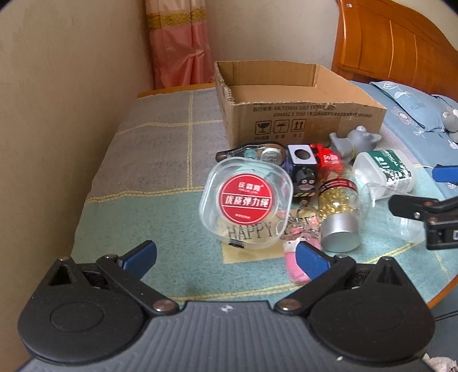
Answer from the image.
What's the grasp width for the round red label in centimetres? Number only.

4.3

how far apart the round red label seen at x=245, y=200 and the cardboard box seen at x=283, y=102
Report lengths in centimetres. Number only.

13.1

